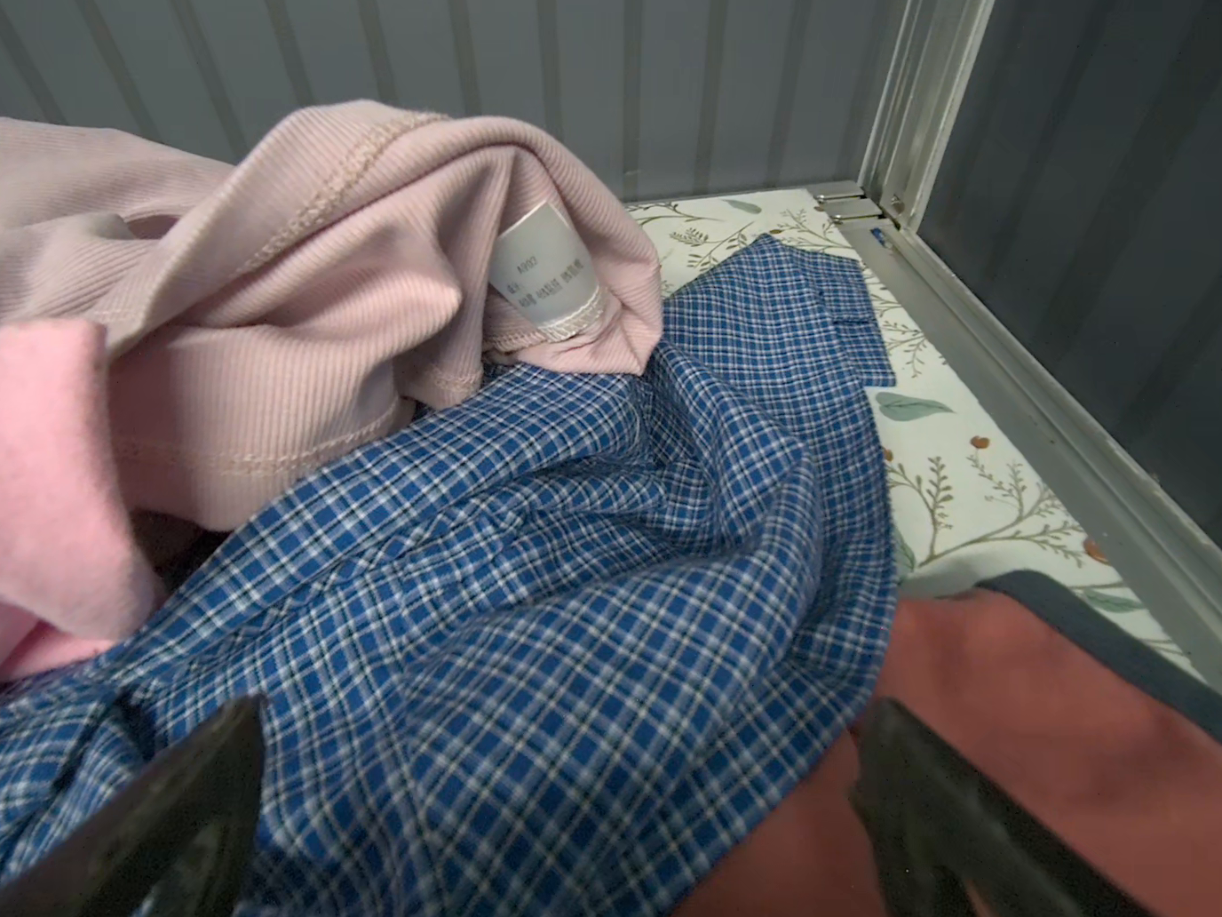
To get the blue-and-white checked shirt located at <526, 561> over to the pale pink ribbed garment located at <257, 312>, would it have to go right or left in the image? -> left
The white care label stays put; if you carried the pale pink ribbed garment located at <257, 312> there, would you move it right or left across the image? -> right
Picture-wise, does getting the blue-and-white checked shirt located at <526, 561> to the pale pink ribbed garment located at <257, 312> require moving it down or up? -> up
